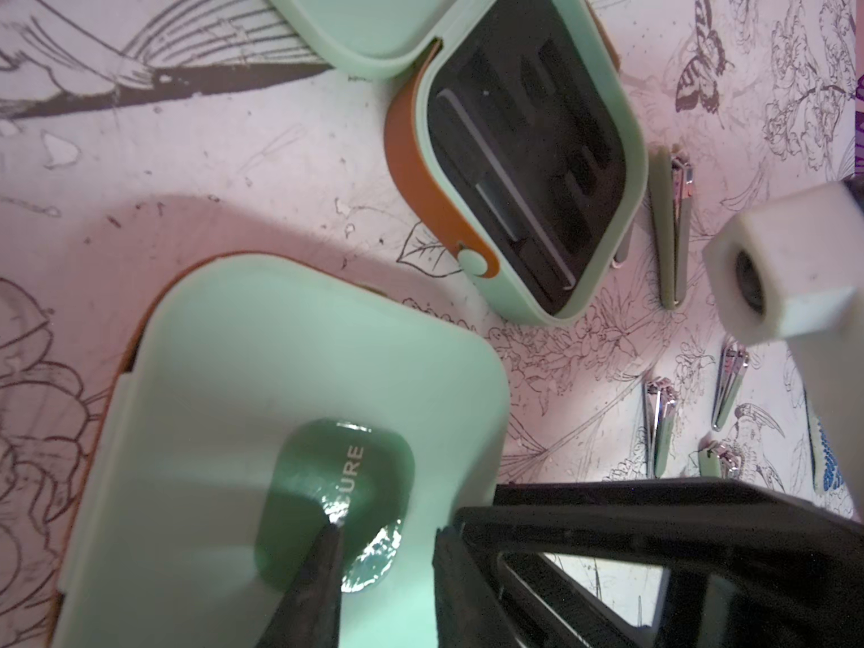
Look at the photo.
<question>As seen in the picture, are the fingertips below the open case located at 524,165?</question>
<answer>Yes.</answer>
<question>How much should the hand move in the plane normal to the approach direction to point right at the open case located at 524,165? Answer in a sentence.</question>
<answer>To line the gripper up with the open case located at 524,165 in its own frame, it should move 5.1 cm to the right and 7.6 cm up.</answer>
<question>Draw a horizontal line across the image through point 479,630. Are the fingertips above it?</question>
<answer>Yes.</answer>
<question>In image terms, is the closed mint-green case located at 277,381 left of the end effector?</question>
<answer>Yes.</answer>
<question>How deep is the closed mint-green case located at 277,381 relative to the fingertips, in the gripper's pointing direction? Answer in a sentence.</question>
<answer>Depth-wise, along the approach, the closed mint-green case located at 277,381 lies in front of the fingers by 1.0 cm.</answer>
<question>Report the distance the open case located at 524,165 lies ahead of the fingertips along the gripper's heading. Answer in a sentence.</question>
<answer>The axial distance from the jaws to the open case located at 524,165 is 9.3 cm.</answer>
